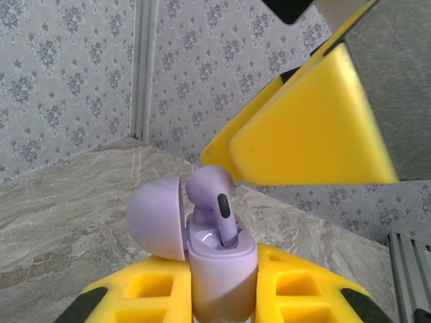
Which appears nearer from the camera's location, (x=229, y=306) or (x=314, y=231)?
(x=229, y=306)

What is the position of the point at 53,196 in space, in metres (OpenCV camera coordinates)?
(-0.301, 0.065, 0.494)

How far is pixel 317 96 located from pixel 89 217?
48.8cm

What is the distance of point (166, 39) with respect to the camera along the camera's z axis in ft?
2.314

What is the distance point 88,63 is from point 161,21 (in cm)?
22.6

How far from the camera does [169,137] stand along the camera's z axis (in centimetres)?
81.3

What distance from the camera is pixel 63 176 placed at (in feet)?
1.810

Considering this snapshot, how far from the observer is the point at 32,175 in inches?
21.13

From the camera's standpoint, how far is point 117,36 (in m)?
0.650

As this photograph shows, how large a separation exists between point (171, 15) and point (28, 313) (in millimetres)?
675

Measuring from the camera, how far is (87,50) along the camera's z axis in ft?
1.930

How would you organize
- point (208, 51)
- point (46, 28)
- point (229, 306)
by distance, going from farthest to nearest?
point (208, 51) > point (46, 28) > point (229, 306)

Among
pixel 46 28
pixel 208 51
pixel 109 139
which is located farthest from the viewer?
pixel 109 139

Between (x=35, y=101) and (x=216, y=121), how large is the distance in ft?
1.368

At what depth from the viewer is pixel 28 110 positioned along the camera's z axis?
1.704 ft

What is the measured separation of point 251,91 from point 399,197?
0.413m

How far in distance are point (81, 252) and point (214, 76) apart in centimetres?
50.1

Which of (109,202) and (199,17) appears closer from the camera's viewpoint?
(109,202)

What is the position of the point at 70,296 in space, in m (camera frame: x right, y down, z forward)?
(-0.185, 0.173, 0.336)

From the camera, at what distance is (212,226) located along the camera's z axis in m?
0.082

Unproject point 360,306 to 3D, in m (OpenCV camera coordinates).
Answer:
(0.034, 0.033, 0.060)

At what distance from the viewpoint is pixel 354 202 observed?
0.626m

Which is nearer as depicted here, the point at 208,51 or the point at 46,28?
the point at 46,28
